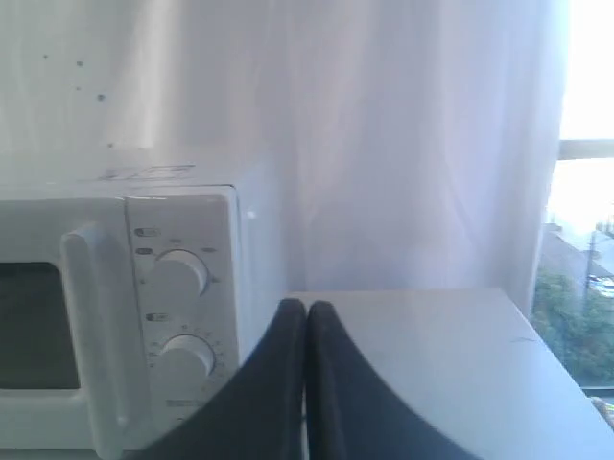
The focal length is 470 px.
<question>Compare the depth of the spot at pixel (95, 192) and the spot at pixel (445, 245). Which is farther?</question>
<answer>The spot at pixel (445, 245).</answer>
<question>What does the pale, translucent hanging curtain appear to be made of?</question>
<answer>Thin, sheer fabric</answer>
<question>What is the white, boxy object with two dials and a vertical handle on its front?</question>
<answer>It is a microwave oven.</answer>
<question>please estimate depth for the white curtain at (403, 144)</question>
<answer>Approximately 30.4 inches.</answer>
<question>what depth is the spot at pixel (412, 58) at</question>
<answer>Approximately 28.8 inches.</answer>
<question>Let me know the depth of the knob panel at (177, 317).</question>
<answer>Approximately 15.5 inches.</answer>
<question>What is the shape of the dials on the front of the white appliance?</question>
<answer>Round</answer>
